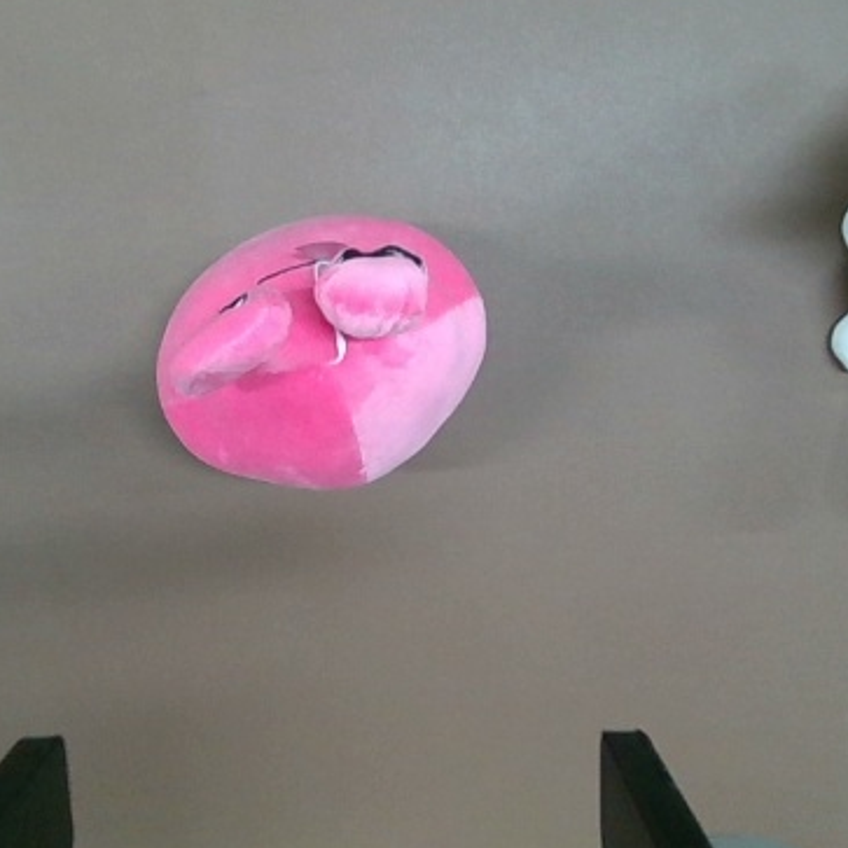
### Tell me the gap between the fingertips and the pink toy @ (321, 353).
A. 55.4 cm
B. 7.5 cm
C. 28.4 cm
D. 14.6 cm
C. 28.4 cm

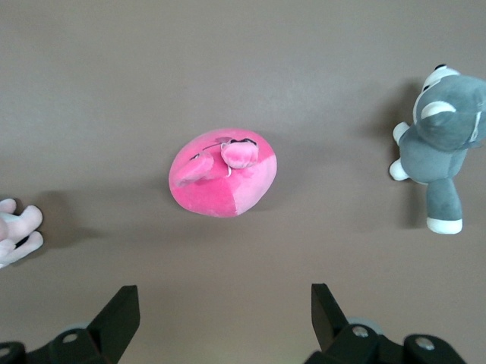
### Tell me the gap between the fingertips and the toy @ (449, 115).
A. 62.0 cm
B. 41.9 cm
B. 41.9 cm

